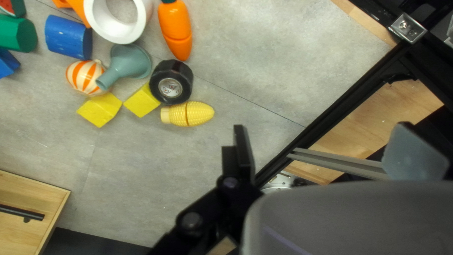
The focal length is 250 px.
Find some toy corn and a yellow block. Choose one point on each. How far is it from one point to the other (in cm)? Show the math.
Toy corn: at (188, 114), depth: about 36.2 cm
Yellow block: at (142, 100), depth: about 34.9 cm
Difference across the image: about 6.3 cm
Depth difference = 36.2 - 34.9 = 1.3 cm
Straight-line distance = sqrt(difference across the image^2 + depth difference^2) = sqrt(6.3^2 + 1.3^2) = 6.4 cm
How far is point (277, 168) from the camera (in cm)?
47.2
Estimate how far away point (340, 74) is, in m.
0.348
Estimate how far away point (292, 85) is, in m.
0.362
